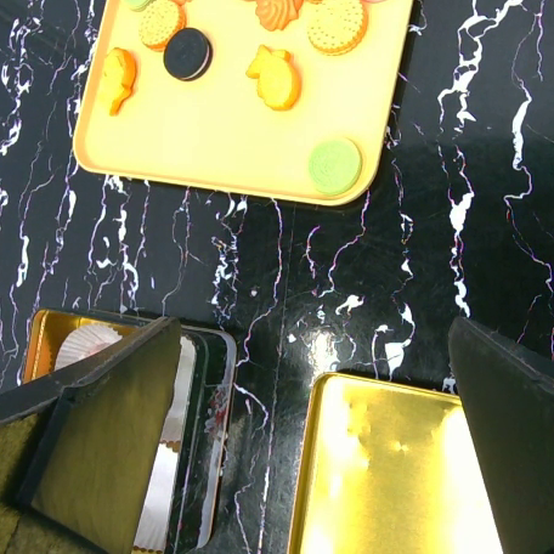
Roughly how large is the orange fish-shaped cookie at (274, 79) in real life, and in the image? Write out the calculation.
Real size: about 4.5 cm
Endpoints: (263, 101), (288, 52)
Size in pixels = sqrt((288 - 263)^2 + (101 - 52)^2) = 55 px
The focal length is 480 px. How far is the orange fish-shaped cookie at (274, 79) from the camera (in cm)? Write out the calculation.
Distance from the camera = focal length * real size / size in pixels = 480 * 4.5 / 55 = 39.3 cm
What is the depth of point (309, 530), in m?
0.345
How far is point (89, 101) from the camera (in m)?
0.462
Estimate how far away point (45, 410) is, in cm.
7.9
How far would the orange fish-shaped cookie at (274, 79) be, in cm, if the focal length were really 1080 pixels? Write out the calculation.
Distance from the camera = focal length * real size / size in pixels = 1080 * 4.5 / 55 = 88.4 cm
